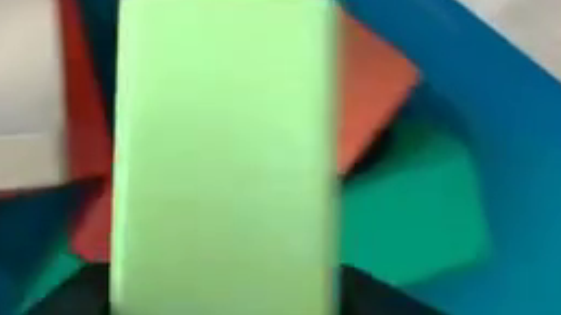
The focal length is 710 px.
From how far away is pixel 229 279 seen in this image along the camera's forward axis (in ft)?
0.291

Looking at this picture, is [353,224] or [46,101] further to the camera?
[353,224]

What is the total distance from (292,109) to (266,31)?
11 millimetres

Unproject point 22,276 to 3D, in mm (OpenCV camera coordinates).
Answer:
(-64, 30, 165)

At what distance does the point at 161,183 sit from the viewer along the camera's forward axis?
0.089m

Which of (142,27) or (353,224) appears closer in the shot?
(142,27)

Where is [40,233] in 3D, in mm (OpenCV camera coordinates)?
(-58, 19, 164)

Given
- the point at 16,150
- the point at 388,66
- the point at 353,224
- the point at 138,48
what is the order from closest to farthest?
the point at 138,48 → the point at 16,150 → the point at 388,66 → the point at 353,224

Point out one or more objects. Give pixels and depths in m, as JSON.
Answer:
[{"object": "light green block", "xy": [227, 218], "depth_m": 0.089}]

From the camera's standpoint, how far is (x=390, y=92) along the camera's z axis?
0.143 meters

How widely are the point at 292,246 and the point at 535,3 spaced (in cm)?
13.5

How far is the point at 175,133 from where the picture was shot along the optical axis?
89mm

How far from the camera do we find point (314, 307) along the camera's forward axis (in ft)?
0.296

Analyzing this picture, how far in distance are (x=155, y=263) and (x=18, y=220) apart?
3.49 inches

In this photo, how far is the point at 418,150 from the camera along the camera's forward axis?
6.55 inches

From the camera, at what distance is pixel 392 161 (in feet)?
0.539

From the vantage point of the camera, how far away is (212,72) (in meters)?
0.091

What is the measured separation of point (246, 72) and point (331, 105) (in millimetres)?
12
